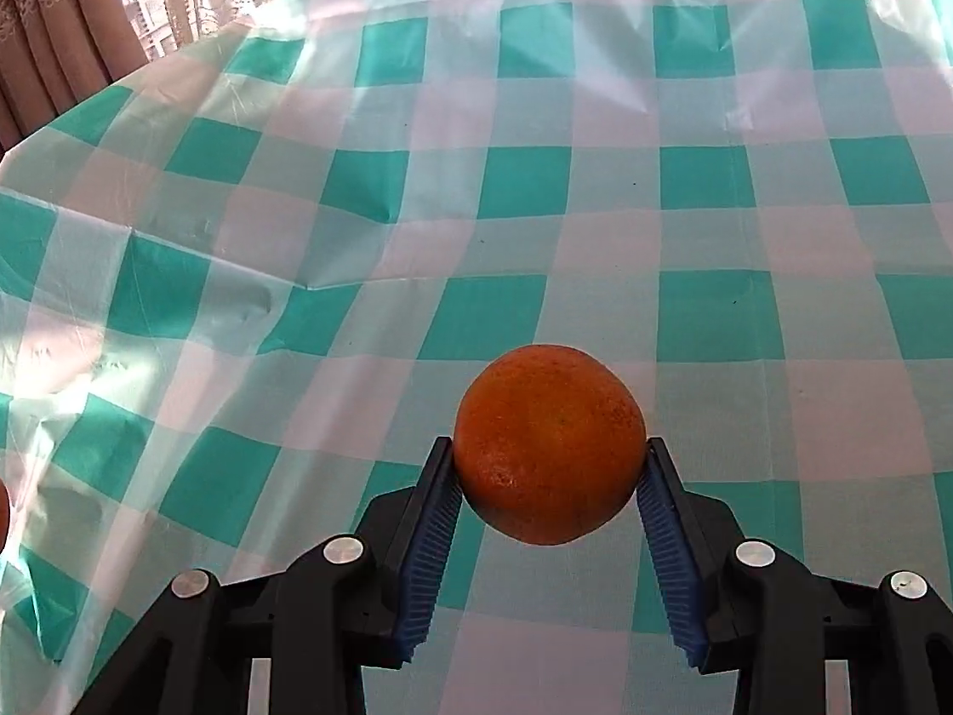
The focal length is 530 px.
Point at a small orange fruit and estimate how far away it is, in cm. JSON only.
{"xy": [546, 426], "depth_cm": 10.2}
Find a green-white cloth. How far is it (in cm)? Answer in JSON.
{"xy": [882, 210], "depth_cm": 25.1}
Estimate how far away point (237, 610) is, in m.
0.063
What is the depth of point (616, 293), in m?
0.252
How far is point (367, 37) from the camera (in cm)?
34.8
